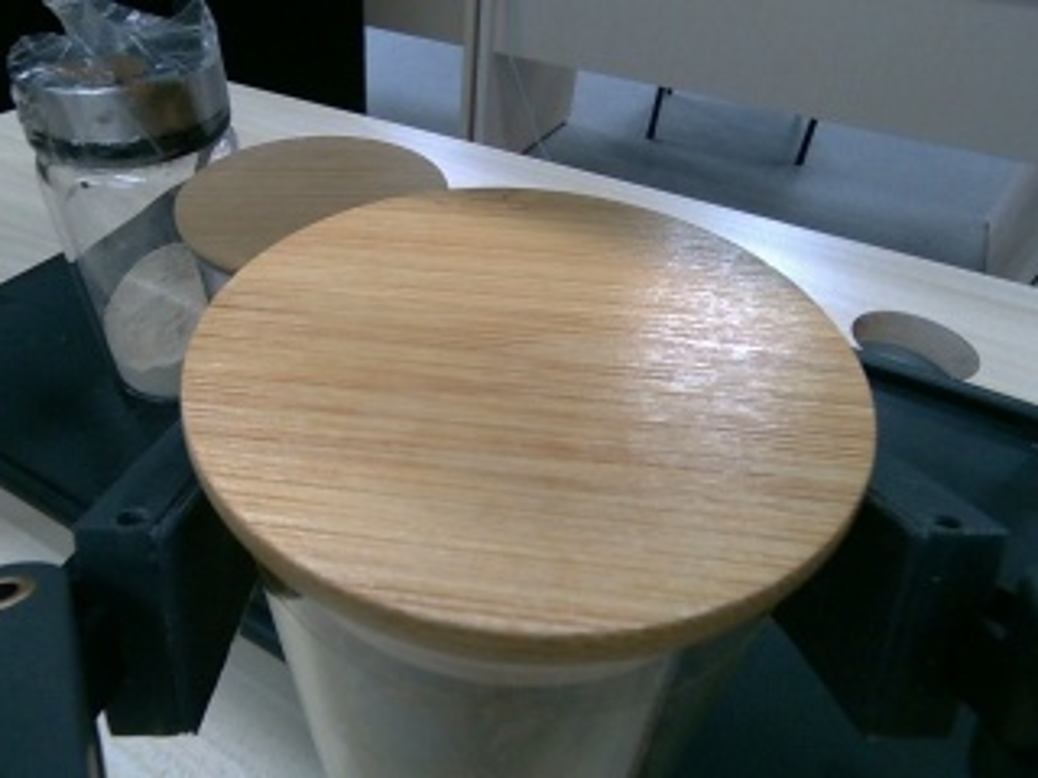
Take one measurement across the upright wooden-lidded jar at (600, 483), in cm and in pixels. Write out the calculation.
Actual size ≈ 5.3 cm
Edges: (202, 483), (867, 483)
Apparent size = 867 - 202 = 665 px
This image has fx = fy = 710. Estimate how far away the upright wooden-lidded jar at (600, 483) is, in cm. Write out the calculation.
Distance from the camera = focal length * actual size / apparent size = 710 * 5.3 / 665 = 5.7 cm
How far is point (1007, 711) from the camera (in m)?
0.061
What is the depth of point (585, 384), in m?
0.063
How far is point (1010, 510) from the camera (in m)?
0.212
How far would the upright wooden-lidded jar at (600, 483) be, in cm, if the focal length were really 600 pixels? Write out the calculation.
Distance from the camera = focal length * actual size / apparent size = 600 * 5.3 / 665 = 4.8 cm
